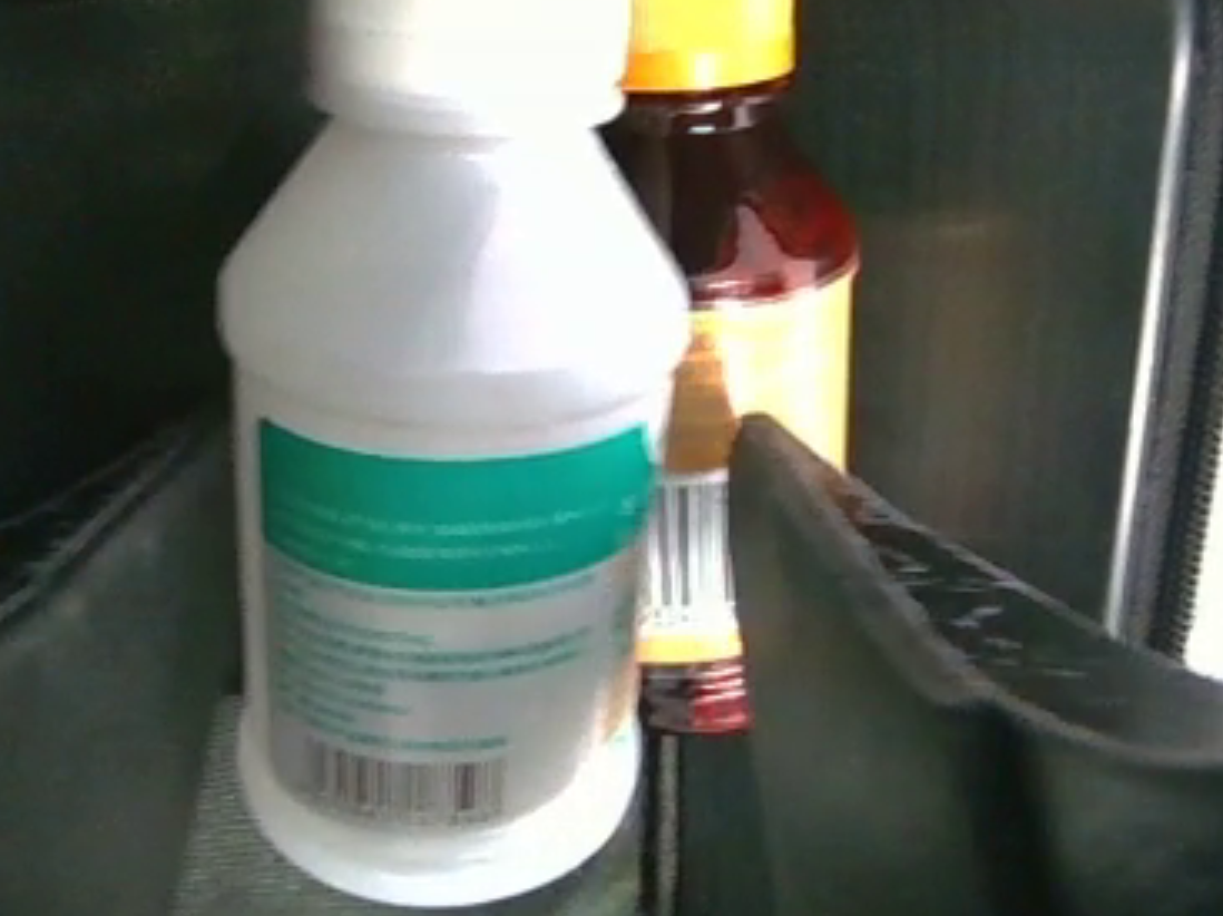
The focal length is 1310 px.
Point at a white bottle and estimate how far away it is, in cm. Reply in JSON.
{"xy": [456, 309], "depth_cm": 11.0}
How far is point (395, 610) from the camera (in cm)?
11.7
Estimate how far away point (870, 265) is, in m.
0.170
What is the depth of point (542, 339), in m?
0.112
